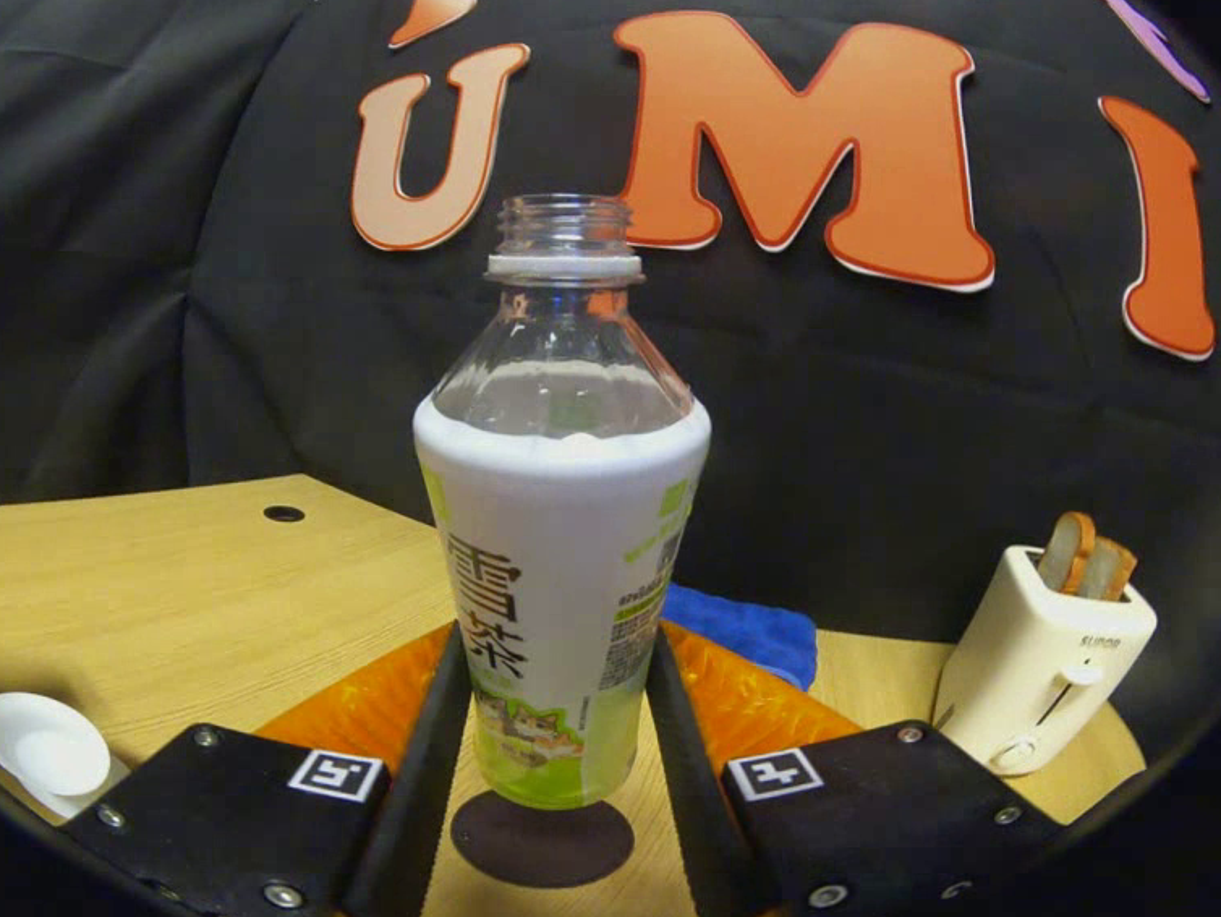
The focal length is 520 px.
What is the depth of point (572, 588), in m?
0.080
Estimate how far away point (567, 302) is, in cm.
8.4
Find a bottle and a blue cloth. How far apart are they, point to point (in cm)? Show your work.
Bottle: at (559, 423), depth ≈ 7.6 cm
Blue cloth: at (768, 634), depth ≈ 36.4 cm
Difference across the image ≈ 26.9 cm
Depth difference = 36.4 − 7.6 = 28.8 cm
Total distance = √(difference across the image² + depth difference²) = √(26.9² + 28.8²) = 39.4 cm
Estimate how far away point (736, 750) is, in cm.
7.2
